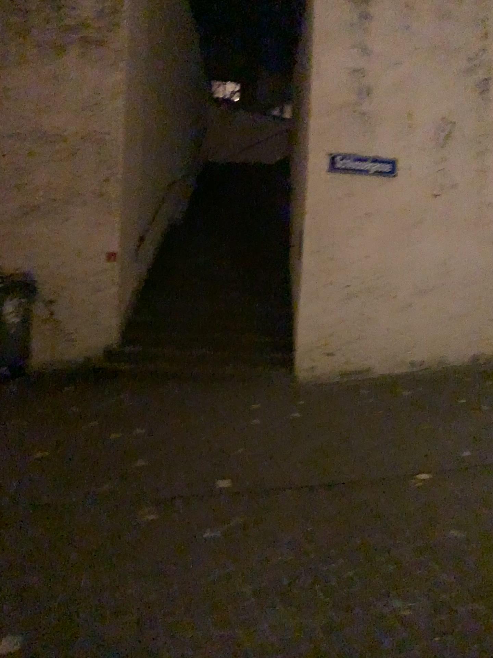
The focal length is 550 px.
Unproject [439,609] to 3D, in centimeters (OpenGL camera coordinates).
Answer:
(84, -125, -238)

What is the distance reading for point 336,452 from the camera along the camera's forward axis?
4418 millimetres

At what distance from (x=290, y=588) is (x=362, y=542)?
24.2 inches

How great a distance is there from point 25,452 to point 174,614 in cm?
248

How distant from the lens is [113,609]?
2348mm

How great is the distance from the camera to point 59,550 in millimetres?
2842

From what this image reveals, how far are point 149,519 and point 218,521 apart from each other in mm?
411

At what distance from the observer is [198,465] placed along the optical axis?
412 centimetres

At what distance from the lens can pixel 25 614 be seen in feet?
7.53

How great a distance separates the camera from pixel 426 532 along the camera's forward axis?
10.1 feet

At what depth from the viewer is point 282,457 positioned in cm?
429

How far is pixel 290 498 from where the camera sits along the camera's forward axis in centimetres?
354

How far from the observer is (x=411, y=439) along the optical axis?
4.68 m

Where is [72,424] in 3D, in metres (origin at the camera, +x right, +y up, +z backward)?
(-1.59, -0.93, -4.98)

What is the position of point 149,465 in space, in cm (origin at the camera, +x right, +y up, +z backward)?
(-73, -108, -410)
